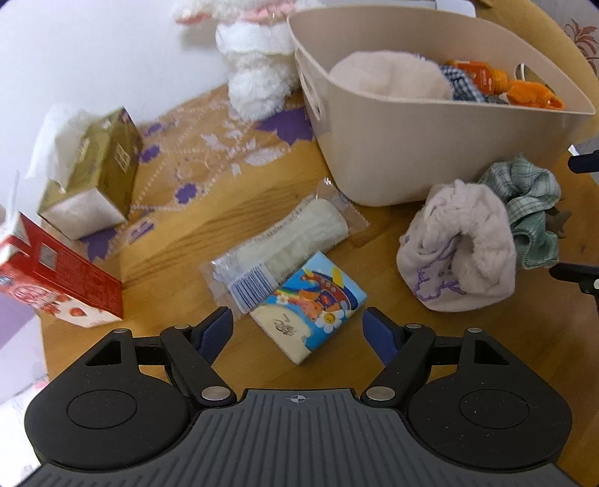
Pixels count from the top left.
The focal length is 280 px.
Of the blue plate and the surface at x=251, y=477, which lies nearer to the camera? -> The camera can't see the blue plate from here.
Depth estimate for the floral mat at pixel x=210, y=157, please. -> Approximately 28.5 centimeters.
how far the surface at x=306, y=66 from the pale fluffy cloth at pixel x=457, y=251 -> approx 15.8 centimeters
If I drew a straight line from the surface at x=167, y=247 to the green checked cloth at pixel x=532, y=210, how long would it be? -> Close to 28.8 centimeters.
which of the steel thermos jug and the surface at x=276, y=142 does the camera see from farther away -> I can't see the steel thermos jug here.
